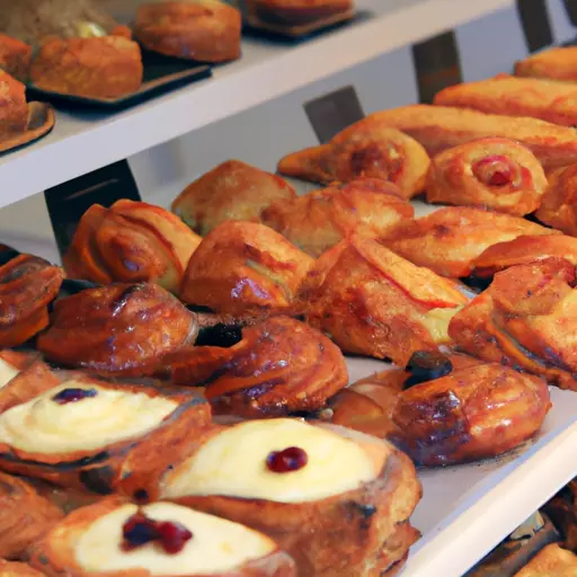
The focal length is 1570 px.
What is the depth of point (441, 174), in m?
1.097
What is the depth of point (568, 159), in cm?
112.4
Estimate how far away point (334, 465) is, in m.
0.698
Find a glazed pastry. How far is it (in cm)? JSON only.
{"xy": [447, 408], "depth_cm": 77.9}
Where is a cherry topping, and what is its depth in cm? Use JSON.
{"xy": [73, 396], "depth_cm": 74.0}
